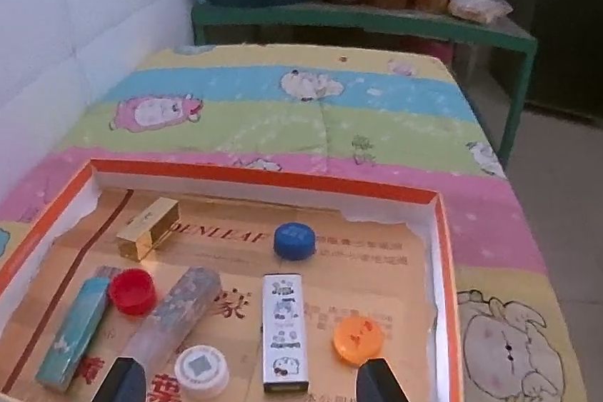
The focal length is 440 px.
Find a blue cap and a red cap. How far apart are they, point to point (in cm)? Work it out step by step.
Blue cap: at (291, 238), depth ≈ 30.8 cm
Red cap: at (133, 290), depth ≈ 28.2 cm
Offset across the image ≈ 11.1 cm
Depth offset = 30.8 - 28.2 = 2.6 cm
Distance = √(offset across the image² + depth offset²) = √(11.1² + 2.6²) = 11.4 cm
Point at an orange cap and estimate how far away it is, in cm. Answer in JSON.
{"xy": [359, 338], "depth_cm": 24.7}
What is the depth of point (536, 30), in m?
1.439
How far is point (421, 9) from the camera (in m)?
0.876
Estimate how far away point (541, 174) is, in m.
1.311
